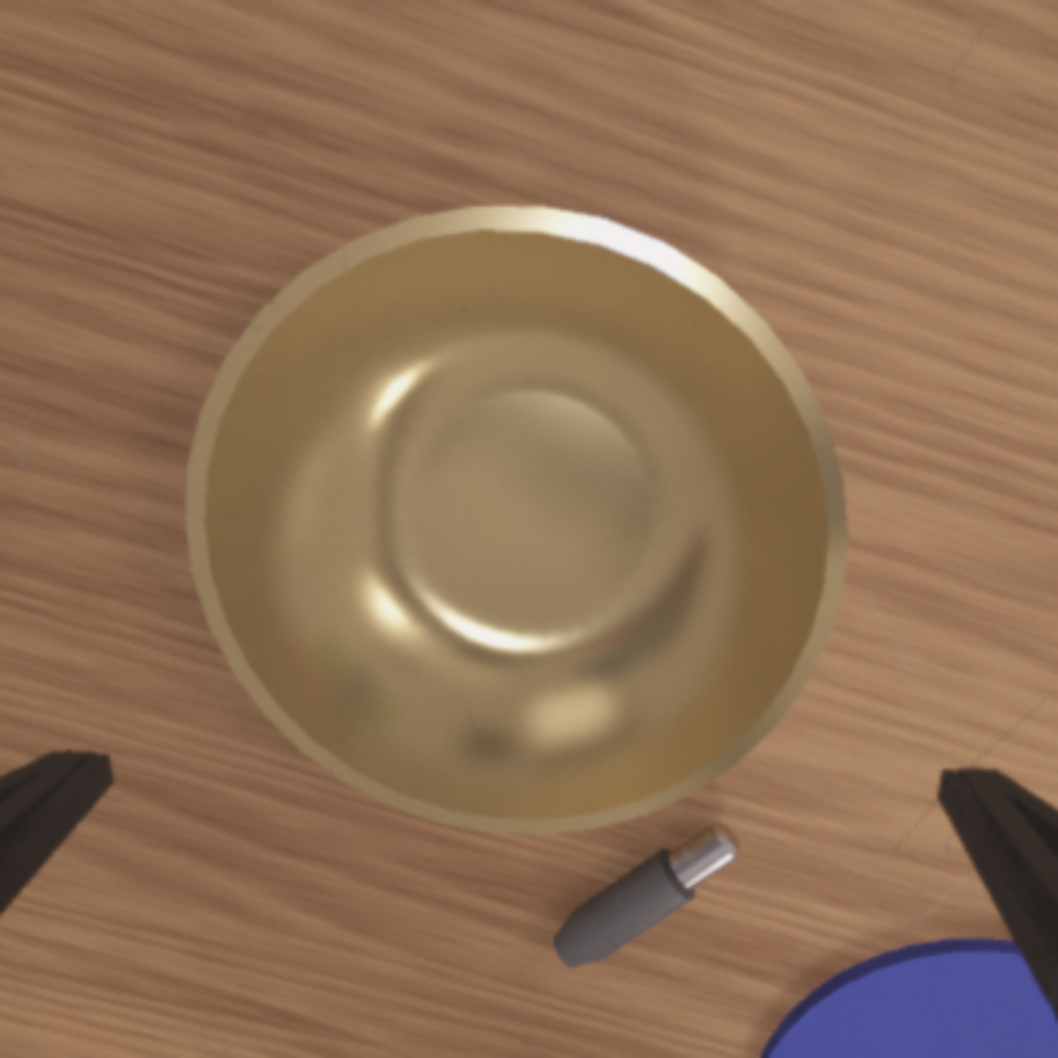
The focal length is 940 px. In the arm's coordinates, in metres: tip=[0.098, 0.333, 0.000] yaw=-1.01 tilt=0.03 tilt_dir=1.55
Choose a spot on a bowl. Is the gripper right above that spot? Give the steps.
Bowl: pixel (516, 519)
Going straight down, the gripper lands at: (569, 564)
Error right in the image ≈ -0.009 m
Error up in the image ≈ 0.008 m
Image right, in the arm's axes = (cos(yaw), sin(yaw)) = (cos(-1.01), sin(-1.01)) = (0.532, -0.847)
Image up, in the arm's axes = (-sin(yaw), cos(yaw)) = (0.847, 0.532)
Move = error right × image right + error up × image up = -0.009 × (0.532, -0.847) + 0.008 × (0.847, 0.532) = (0.002, 0.012) m
Goal = tip + move = (0.098, 0.333) + (0.002, 0.012) = (0.100, 0.345) m
Length of the move = √(0.002² + 0.012²) = 0.012 m
Lined up (within 0.02 m)? 0.012 < 0.02, so yes
